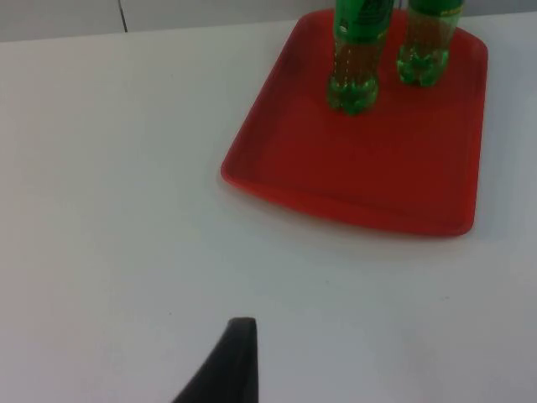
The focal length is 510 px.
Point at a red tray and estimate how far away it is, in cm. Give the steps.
Pixel: (394, 167)
Edge pixels: (257, 99), (481, 134)
Apparent span = √((481 − 257)² + (134 − 99)²) = 227 px
Real span ≈ 25.6 cm
Distance = focal length × real span ÷ apparent span = 510 × 25.6 ÷ 227 = 57.5 cm
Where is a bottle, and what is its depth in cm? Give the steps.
Pixel: (361, 20)
Edge pixels: (334, 53), (379, 57)
Apparent span = √((379 − 334)² + (57 − 53)²) = 45 px
Real span ≈ 4.9 cm
Distance = focal length × real span ÷ apparent span = 510 × 4.9 ÷ 45 = 55.5 cm
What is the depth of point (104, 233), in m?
0.50
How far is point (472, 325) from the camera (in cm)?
43.7
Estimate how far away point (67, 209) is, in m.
0.52
